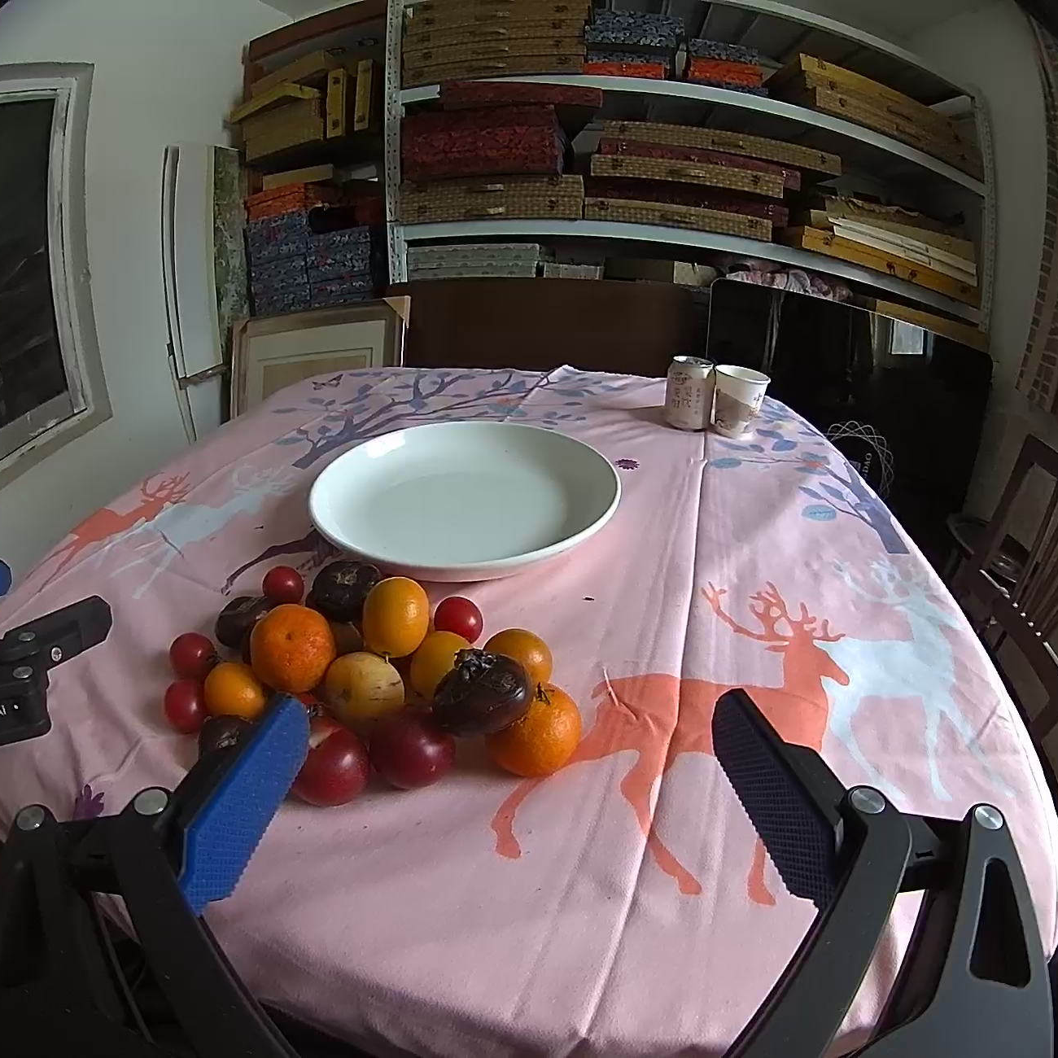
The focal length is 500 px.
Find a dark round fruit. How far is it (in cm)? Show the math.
Pixel: (484, 692)
Edges: (475, 734), (491, 653)
Apparent size = sqrt((491 - 475)^2 + (734 - 653)^2) = 83 px
Real size ≈ 3.5 cm
Distance = focal length * real size / apparent size = 500 * 3.5 / 83 = 21.1 cm
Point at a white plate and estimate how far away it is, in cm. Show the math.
Pixel: (443, 501)
Edges: (309, 501), (618, 501)
Apparent size = 618 - 309 = 309 px
Real size ≈ 24.9 cm
Distance = focal length * real size / apparent size = 500 * 24.9 / 309 = 40.3 cm
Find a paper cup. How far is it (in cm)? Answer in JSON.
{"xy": [742, 387], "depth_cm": 55.2}
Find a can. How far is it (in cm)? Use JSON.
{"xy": [688, 398], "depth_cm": 59.4}
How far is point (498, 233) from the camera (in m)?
1.216
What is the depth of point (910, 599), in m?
0.307
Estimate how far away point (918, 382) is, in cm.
102.3
